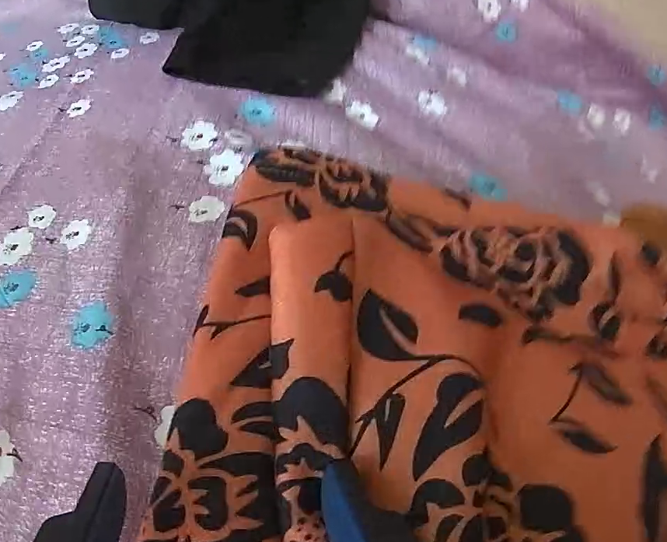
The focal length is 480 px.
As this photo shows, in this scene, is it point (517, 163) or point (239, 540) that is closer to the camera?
point (239, 540)

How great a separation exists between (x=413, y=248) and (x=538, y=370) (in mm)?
63

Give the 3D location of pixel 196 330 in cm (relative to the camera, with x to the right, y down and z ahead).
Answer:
(-4.6, 2.0, 15.4)

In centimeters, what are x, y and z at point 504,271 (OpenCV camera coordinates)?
(6.9, -0.2, 18.3)

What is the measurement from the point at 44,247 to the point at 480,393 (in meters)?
0.205

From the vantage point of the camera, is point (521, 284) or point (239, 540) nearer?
point (239, 540)

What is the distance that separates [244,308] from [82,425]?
7.2cm

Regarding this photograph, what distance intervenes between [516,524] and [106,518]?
0.106m

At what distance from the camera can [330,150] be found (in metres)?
0.282

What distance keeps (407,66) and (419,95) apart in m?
0.036

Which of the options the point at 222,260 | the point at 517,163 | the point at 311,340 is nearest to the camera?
the point at 311,340

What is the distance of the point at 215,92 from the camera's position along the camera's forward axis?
31.2cm

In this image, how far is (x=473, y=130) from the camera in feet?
1.063

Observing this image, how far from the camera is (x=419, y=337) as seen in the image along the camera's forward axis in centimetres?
14.1

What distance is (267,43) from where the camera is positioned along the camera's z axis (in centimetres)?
33.5

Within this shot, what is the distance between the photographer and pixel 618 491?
0.393 feet

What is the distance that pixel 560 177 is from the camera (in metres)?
0.310

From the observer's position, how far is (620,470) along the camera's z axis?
4.87 inches

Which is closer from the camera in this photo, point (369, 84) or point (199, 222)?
point (199, 222)

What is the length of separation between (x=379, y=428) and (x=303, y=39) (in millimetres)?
319

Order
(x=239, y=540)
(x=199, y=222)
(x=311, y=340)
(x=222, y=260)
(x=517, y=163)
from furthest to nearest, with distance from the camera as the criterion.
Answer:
(x=517, y=163) > (x=199, y=222) > (x=222, y=260) > (x=311, y=340) > (x=239, y=540)

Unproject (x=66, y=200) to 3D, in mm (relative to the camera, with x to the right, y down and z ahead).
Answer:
(-142, -43, 229)

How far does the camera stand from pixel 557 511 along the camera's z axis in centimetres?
11.5
